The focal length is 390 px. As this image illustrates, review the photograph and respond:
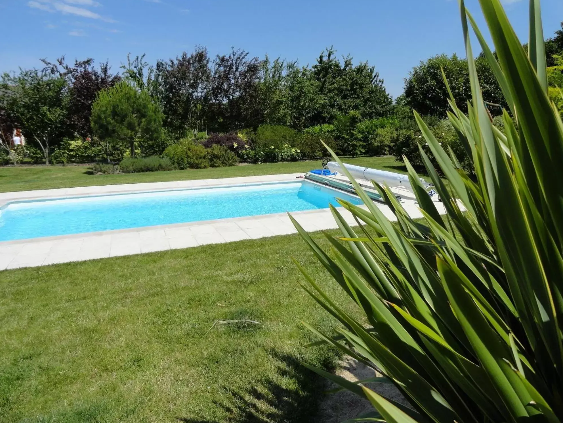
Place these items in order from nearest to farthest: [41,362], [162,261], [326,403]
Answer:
[326,403] < [41,362] < [162,261]

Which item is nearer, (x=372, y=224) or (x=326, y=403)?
(x=372, y=224)

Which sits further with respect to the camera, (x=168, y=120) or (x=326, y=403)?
(x=168, y=120)

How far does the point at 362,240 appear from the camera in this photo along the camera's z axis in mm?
1237

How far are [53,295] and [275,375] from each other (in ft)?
10.1

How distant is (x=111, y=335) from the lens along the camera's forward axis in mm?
3540

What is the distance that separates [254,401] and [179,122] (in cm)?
2209

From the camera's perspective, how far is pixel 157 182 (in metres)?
12.8

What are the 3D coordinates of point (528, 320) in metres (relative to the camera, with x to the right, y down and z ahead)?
(0.61, 0.27, 0.95)

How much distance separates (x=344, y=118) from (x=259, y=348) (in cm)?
1883

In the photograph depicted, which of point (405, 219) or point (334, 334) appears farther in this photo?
point (334, 334)

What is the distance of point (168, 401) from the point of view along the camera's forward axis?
2639 mm

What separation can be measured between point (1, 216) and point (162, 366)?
9.07 meters

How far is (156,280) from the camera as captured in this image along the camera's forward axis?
4869 mm

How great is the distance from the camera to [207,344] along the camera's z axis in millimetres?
3308

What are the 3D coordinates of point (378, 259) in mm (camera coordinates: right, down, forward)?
(369, 184, 1468)

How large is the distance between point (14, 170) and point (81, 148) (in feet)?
11.7

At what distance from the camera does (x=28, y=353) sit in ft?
10.7

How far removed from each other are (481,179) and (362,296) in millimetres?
461

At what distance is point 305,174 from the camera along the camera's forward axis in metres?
14.2

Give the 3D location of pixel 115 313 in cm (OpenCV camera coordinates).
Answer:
(-171, 105, 397)

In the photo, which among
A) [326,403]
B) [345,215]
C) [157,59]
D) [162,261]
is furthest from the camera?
[157,59]

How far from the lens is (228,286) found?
179 inches
